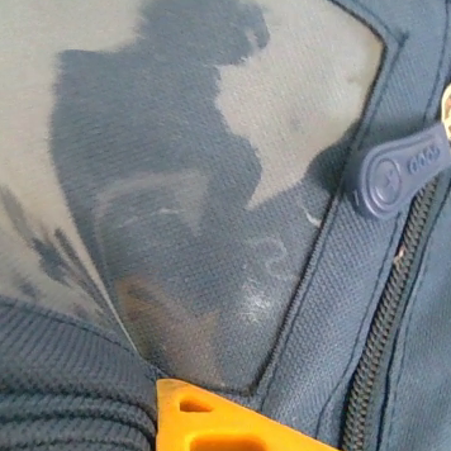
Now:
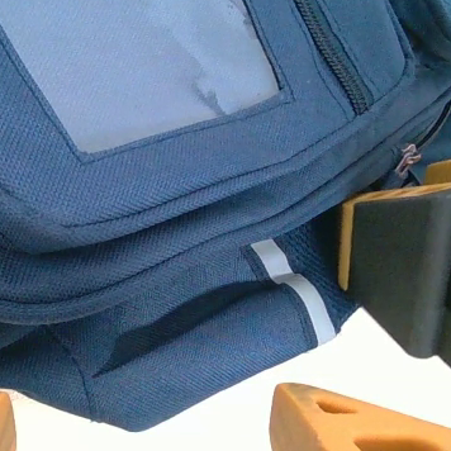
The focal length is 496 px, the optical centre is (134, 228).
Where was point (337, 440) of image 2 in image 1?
on the gripper
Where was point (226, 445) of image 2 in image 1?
out of view
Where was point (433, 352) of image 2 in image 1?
out of view
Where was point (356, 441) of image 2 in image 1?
on the gripper
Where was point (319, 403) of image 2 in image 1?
on the gripper
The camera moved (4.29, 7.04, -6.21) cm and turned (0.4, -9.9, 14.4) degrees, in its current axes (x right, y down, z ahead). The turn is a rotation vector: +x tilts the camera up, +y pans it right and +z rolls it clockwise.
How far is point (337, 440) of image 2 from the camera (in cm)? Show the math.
Same point in image 1: it moves with the camera, so can't triangulate
Estimated depth ~ 6.9 cm
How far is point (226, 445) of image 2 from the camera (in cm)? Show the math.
Same point in image 1: out of view, so can't triangulate
Estimated depth ~ 19.7 cm
